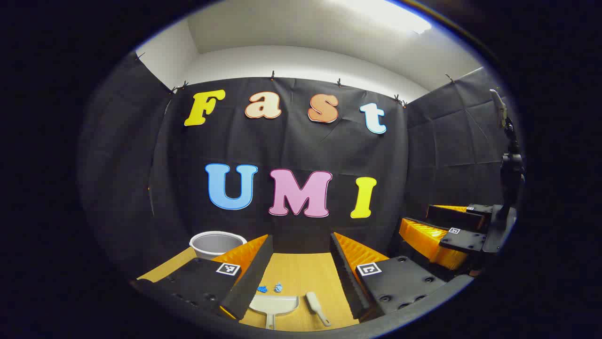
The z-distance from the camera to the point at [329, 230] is 73.7 cm.
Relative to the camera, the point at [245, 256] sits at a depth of 8.7 cm.
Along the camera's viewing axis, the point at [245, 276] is 6.4 cm out.
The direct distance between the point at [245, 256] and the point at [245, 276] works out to 2.5 cm.
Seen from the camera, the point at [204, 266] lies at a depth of 5.8 cm.
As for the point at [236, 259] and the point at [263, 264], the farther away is the point at [263, 264].
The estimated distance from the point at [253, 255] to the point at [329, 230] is 73.1 cm.
